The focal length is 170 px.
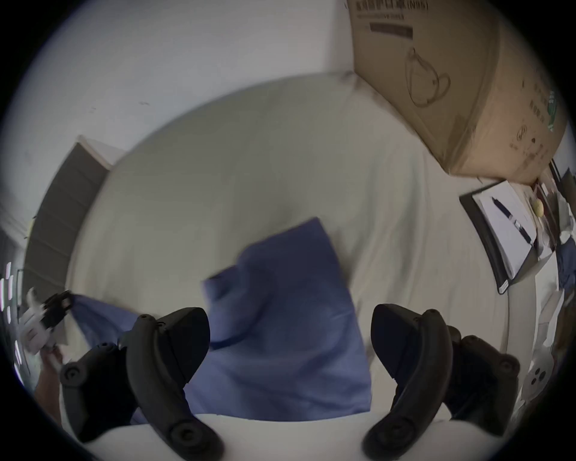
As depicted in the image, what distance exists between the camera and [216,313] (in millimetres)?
158

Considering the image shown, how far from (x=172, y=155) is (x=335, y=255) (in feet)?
1.476

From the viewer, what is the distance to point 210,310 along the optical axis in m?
0.163

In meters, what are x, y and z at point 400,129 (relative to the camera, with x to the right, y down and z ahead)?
(0.224, -0.201, 0.249)

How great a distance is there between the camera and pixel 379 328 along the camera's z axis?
7.9 centimetres

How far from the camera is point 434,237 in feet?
0.519

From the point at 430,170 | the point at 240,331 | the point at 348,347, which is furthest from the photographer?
the point at 430,170

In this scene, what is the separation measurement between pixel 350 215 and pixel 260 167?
0.152m

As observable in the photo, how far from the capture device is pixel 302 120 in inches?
11.58

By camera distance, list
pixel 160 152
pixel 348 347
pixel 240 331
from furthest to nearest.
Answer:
pixel 160 152 → pixel 240 331 → pixel 348 347

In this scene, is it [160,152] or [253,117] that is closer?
[253,117]

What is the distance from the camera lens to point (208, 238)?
8.27 inches

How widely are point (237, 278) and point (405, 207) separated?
0.715ft

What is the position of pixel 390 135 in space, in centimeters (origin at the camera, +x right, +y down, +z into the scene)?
(18.7, -17.3, 24.3)

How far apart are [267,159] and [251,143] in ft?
0.217

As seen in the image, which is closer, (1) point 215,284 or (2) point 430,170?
(1) point 215,284

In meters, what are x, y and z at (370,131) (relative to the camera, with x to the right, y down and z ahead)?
(0.151, -0.180, 0.252)

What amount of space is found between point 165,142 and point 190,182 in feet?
1.074

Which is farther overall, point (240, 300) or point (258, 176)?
point (258, 176)

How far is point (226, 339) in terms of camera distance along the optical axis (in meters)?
0.150

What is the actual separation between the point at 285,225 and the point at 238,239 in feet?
0.194

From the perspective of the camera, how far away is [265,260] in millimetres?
179

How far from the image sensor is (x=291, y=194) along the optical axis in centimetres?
21.7
